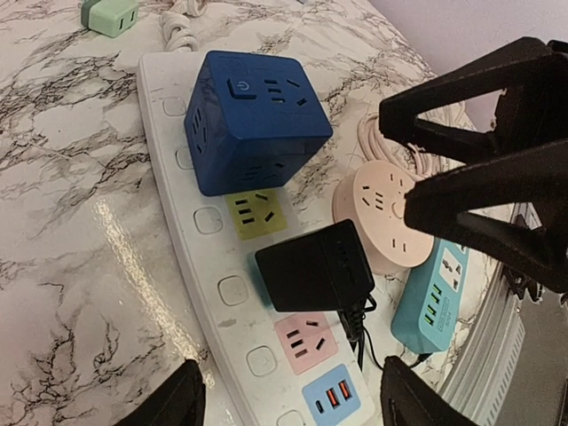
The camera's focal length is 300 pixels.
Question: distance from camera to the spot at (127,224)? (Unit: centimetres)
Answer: 17.0 cm or so.

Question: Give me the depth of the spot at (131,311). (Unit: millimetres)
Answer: 152 mm, roughly.

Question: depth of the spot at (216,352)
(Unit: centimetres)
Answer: It's roughly 14.7 cm from the lens.

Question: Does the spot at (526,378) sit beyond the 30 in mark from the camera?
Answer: no

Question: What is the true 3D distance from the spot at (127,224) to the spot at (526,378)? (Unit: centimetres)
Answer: About 54.6 cm, straight-line.

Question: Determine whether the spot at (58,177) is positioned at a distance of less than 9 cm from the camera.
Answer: no

